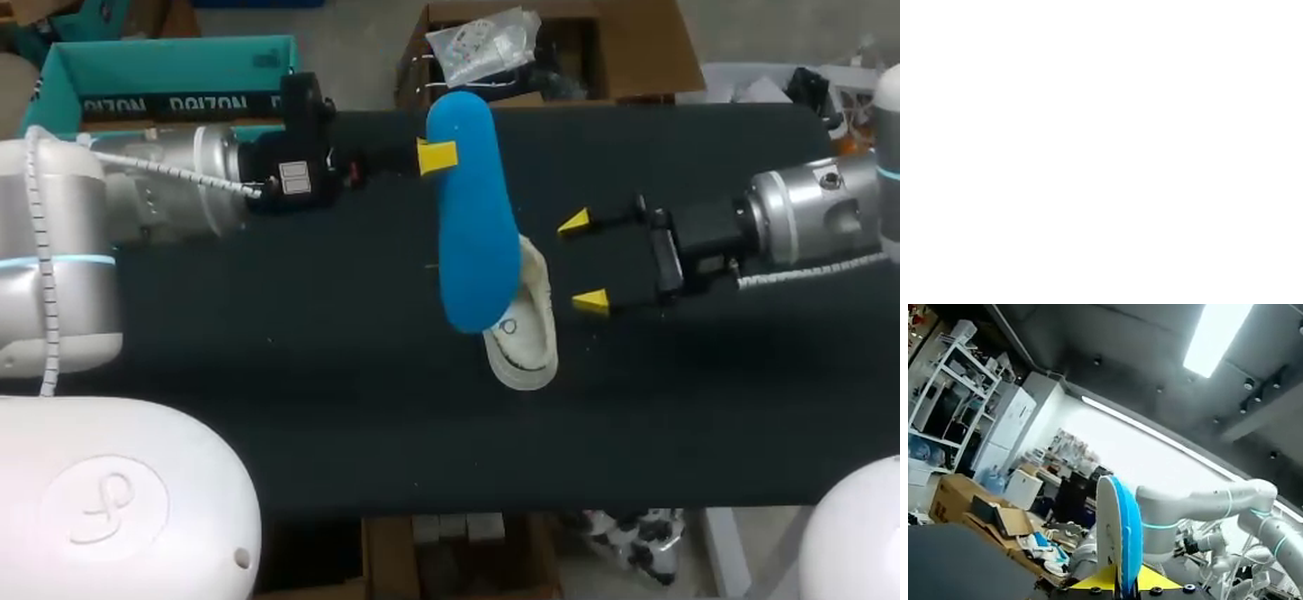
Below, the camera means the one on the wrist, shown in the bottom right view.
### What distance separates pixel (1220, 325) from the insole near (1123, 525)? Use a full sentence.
The real-world distance between pixel (1220, 325) and the insole near (1123, 525) is approximately 189.8 cm.

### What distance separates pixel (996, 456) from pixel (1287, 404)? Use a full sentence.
The real-world distance between pixel (996, 456) and pixel (1287, 404) is approximately 472.8 cm.

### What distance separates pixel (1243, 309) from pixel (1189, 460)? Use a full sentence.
The real-world distance between pixel (1243, 309) and pixel (1189, 460) is approximately 405.0 cm.

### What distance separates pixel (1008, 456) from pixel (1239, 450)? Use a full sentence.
The real-world distance between pixel (1008, 456) and pixel (1239, 450) is approximately 477.5 cm.

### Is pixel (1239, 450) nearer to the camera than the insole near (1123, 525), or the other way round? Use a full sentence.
Looking at the insole near (1123, 525) and pixel (1239, 450), the camera sits closer to the insole near (1123, 525).

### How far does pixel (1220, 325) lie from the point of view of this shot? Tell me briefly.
Pixel (1220, 325) is at a depth of 146.2 cm.

